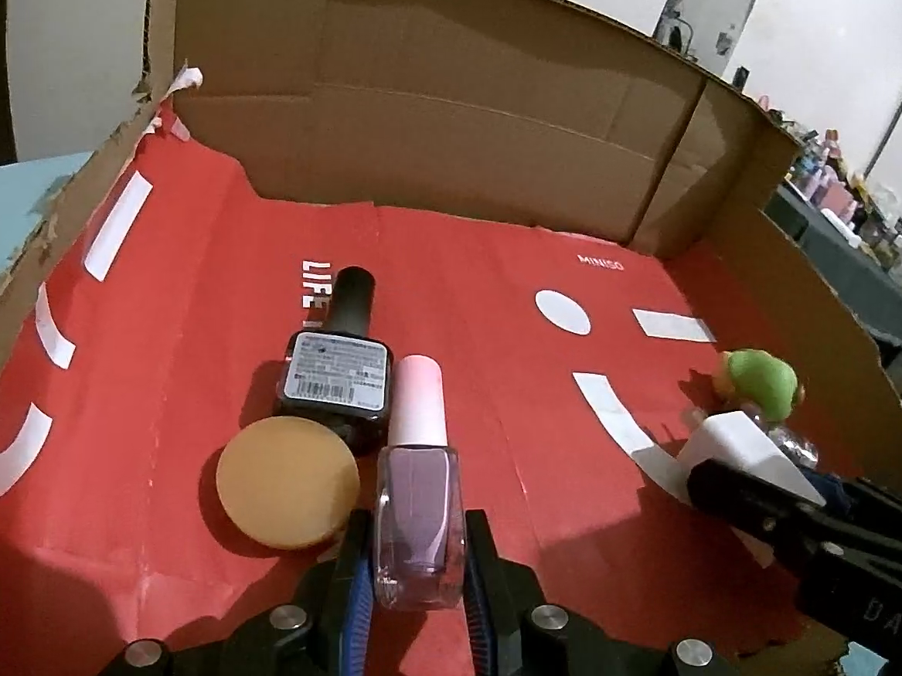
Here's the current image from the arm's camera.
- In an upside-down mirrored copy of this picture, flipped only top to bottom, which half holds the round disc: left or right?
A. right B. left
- B
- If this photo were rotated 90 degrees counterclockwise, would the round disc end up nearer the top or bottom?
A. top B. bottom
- B
